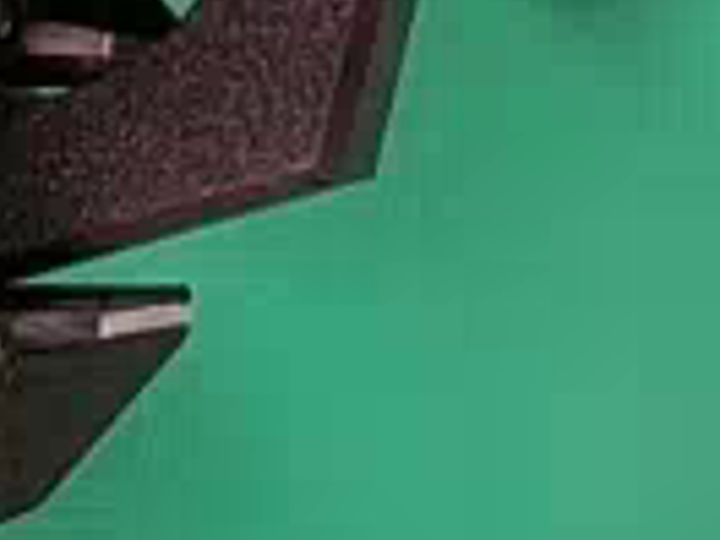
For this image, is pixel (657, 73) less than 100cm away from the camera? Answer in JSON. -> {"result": true}
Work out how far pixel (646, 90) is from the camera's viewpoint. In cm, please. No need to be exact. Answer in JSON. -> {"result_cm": 44}
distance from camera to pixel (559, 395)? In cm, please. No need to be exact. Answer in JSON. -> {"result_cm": 43}
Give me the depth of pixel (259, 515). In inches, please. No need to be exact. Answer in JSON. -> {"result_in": 15}
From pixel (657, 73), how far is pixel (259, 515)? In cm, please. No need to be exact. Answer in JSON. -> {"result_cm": 22}
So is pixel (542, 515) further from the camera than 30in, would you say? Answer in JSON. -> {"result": false}
